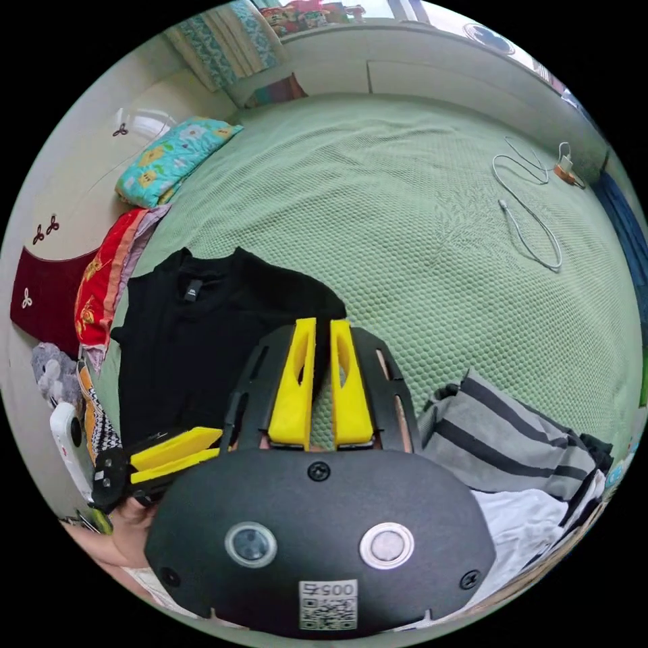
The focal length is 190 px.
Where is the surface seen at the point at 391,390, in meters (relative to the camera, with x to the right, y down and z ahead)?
(0.027, 0.026, 0.073)

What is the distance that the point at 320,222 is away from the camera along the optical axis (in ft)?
0.693

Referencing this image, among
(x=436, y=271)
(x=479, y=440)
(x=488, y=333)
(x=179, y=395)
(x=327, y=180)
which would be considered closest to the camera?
(x=479, y=440)

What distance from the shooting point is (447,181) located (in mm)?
198

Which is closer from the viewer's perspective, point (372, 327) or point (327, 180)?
point (372, 327)

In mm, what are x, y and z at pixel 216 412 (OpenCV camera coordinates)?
(-123, 96, 179)

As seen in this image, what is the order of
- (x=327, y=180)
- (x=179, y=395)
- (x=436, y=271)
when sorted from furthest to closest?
(x=327, y=180)
(x=179, y=395)
(x=436, y=271)

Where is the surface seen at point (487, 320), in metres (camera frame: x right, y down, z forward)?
(0.150, -0.006, 0.136)

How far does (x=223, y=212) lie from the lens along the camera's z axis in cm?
27.0

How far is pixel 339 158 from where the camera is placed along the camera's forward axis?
0.247m

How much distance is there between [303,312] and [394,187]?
217mm

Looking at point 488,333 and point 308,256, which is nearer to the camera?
point 488,333

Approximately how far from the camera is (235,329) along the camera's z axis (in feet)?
0.632

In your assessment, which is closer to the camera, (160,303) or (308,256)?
(308,256)

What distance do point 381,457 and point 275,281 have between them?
0.173m

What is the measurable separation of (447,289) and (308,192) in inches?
8.85

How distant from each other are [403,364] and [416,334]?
2.9cm

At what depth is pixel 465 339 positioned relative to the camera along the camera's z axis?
13.9 cm

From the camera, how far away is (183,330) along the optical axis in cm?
21.3

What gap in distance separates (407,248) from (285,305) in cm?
14.0

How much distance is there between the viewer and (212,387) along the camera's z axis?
0.185 meters

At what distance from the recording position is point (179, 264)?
238 millimetres

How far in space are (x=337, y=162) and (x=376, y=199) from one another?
127 millimetres
